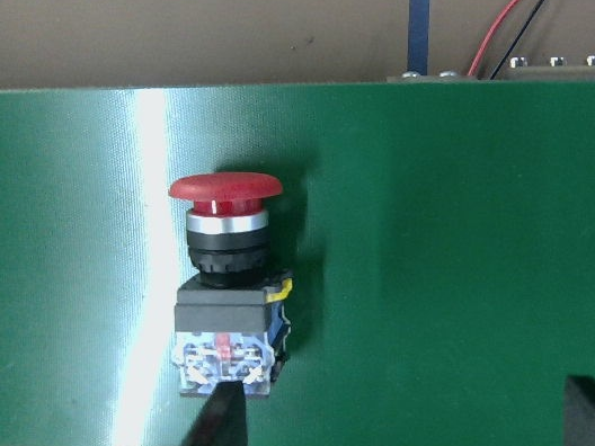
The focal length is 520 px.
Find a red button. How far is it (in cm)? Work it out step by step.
Pixel: (223, 193)
Endpoints: (169, 194), (278, 194)
Size in the image = 278 - 169 = 109 px
Real size: about 3.9 cm
Depth = focal length * real size / size in the image = 520 * 3.9 / 109 = 18.6 cm
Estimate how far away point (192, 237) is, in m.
0.188
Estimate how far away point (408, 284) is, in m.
0.206
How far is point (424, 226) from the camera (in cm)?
20.4
